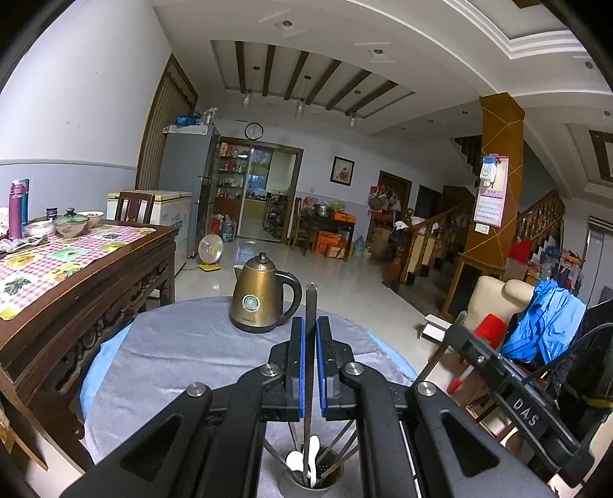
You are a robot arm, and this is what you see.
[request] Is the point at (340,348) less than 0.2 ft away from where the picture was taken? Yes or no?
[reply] No
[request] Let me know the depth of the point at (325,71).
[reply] Its depth is about 7.6 ft.
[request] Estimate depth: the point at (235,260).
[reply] Around 10.6 ft.
